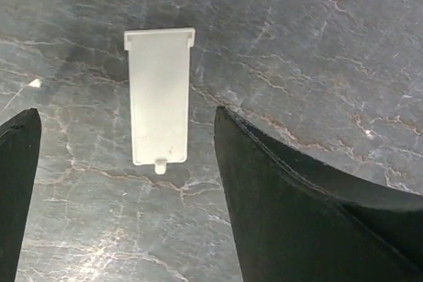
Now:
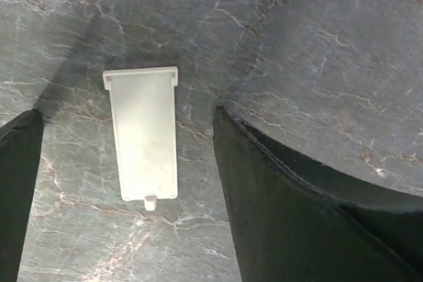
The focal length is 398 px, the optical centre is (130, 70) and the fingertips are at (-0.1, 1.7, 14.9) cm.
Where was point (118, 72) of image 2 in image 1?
[138, 32]
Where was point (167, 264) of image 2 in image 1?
[171, 232]
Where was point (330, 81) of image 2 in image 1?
[329, 45]
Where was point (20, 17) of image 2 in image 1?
out of view
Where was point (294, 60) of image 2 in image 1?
[298, 23]
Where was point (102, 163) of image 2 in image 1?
[115, 126]
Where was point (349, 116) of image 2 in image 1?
[343, 78]
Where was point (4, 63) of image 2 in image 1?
[27, 23]
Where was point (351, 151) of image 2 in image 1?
[345, 113]
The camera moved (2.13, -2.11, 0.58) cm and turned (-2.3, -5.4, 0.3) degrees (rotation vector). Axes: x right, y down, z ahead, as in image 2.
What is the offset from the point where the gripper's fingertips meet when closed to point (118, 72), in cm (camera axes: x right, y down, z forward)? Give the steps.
In image 1: (138, 32)
Lens distortion: small
Without the rotation = (138, 32) rotated by (2.3, 5.4, -0.3) degrees = (176, 15)
Parallax in x = 176 − 118 = 58 px
Pixels from centre = 176 − 130 = 46 px
Depth = (focal length × move right − pixels from centre × move ahead) ÷ parallax = (398 × 2.13 − 46 × 0.58) ÷ 58 = (847.74 − 26.68) ÷ 58 = 821.06 ÷ 58 = 14.2 cm
Right of the camera = (x − centre x) × depth ÷ focal length = (118 − 130) × 14.2 ÷ 398 = -0.4 cm
Down from the camera = (y − centre y) × depth ÷ focal length = (72 − 70) × 14.2 ÷ 398 = 0.1 cm
Offset = (right, down, depth) − fingertips = (-0.4, 0.1, 14.2) − (-0.1, 1.7, 14.9) = (-0.3, -1.6, -0.7) cm
If I closed now, would that point be between the fingertips? maybe
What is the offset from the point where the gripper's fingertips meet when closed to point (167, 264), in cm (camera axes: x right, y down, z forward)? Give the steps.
In image 1: (171, 232)
Lens distortion: small
Without the rotation = (171, 232) rotated by (2.3, 5.4, -0.3) degrees = (209, 215)
Parallax in y = 215 − 264 = -49 px
Pixels from centre = 215 − 70 = 145 px
Depth = (focal length × move down − pixels from centre × move ahead) ÷ parallax = (398 × (-2.11) − 145 × 0.58) ÷ (-49) = (-839.78 − 84.1) ÷ (-49) = -923.88 ÷ (-49) = 18.9 cm
Right of the camera = (x − centre x) × depth ÷ focal length = (167 − 130) × 18.9 ÷ 398 = 1.8 cm
Down from the camera = (y − centre y) × depth ÷ focal length = (264 − 70) × 18.9 ÷ 398 = 9.2 cm
Offset = (right, down, depth) − fingertips = (1.8, 9.2, 18.9) − (-0.1, 1.7, 14.9) = (1.9, 7.5, 4.0) cm
If I closed now, would that point be between the fingertips? no
